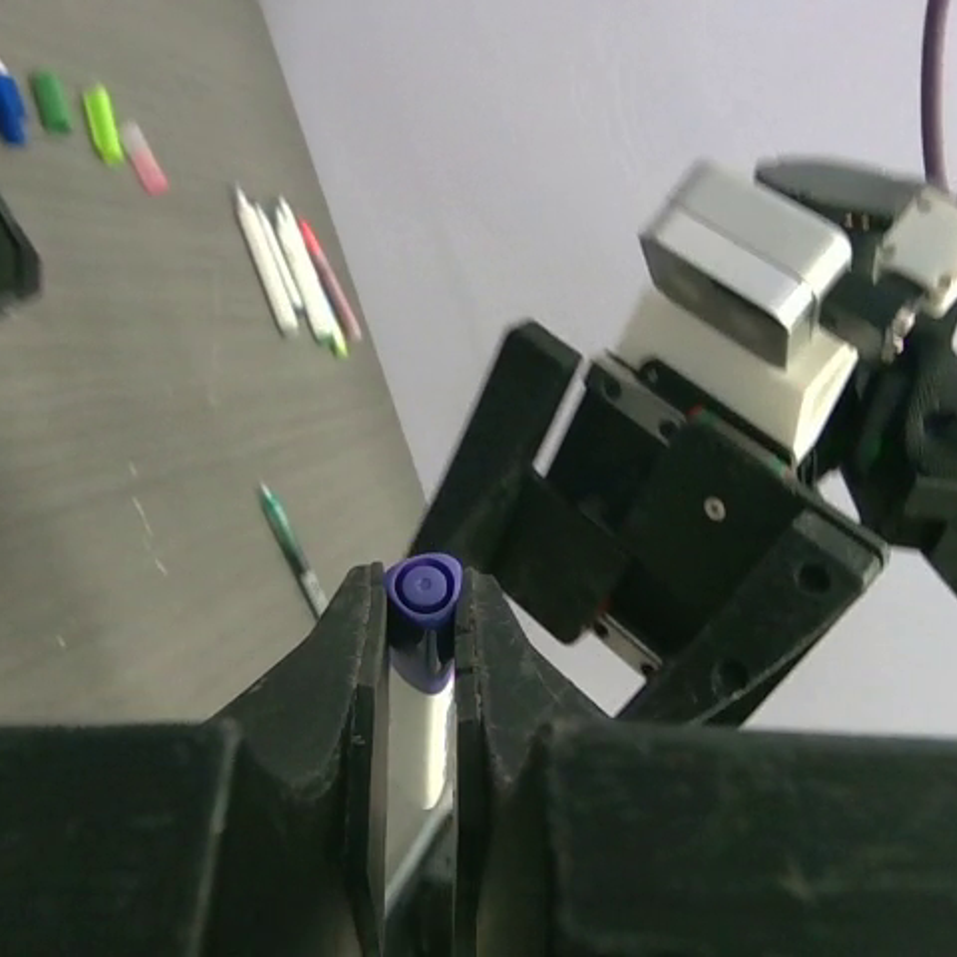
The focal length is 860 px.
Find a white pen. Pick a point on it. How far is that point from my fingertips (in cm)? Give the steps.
Where the fingertips would meet: at (416, 587), depth ≈ 14.9 cm
White pen: at (252, 224), depth ≈ 61.1 cm
Forward = object depth − fingertip depth = 61.1 − 14.9 = 46.2 cm
Right of the fingertips ≈ -12.4 cm
Down from the fingertips ≈ -20.2 cm
Total distance = √(forward² + right² + down²) = √(46.2² + (-12.4)² + (-20.2)²) = 51.9 cm
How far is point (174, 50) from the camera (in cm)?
59.0
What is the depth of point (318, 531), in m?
0.59
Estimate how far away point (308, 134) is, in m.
0.79
